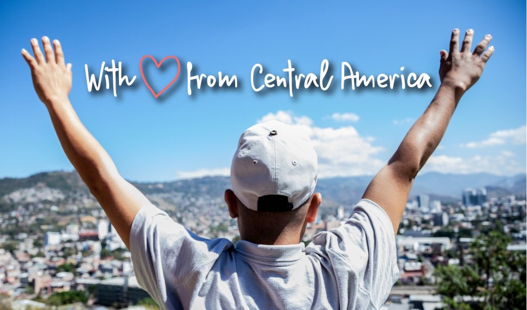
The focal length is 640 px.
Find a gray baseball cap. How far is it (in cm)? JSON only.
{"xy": [273, 167], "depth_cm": 127.1}
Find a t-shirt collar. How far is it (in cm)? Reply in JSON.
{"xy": [270, 252], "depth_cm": 125.4}
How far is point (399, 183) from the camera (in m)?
1.400
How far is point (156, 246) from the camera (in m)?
1.241
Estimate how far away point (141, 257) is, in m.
1.250
